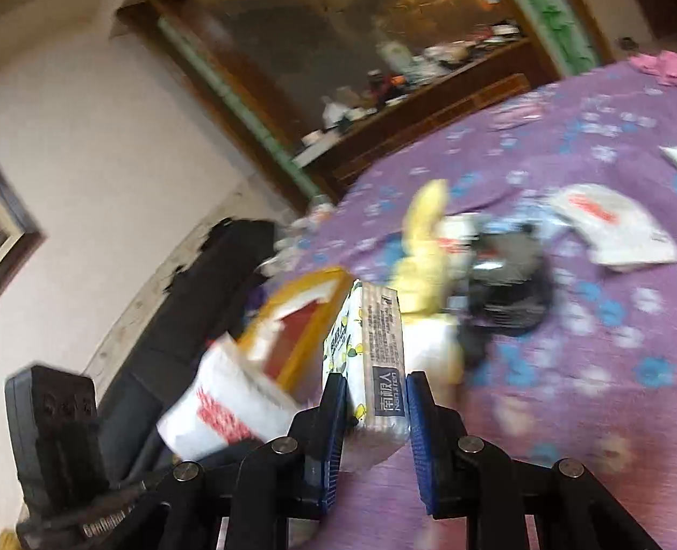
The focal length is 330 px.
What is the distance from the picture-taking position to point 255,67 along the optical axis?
59.59 inches

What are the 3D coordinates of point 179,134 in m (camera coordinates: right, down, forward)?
(-0.938, -0.822, 1.655)

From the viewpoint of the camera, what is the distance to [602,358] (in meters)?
0.14

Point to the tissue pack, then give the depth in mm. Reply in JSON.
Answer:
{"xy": [371, 355], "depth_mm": 119}

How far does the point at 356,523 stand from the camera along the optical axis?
0.17 metres

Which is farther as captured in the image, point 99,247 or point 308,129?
point 308,129

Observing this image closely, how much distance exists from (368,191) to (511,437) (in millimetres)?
624

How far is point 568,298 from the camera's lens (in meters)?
0.19

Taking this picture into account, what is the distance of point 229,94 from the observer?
157.0cm

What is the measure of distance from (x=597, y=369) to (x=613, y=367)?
1.0 centimetres

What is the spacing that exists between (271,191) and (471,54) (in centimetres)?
141.5

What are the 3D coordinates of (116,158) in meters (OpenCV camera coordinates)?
(-1.167, -0.615, 1.373)

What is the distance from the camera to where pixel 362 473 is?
20.3 cm

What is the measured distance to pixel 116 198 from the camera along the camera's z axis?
4.447 feet

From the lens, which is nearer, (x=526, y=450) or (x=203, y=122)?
(x=526, y=450)

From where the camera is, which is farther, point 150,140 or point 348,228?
point 150,140

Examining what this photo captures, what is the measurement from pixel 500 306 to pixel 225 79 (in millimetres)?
1736

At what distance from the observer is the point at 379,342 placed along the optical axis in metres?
0.12
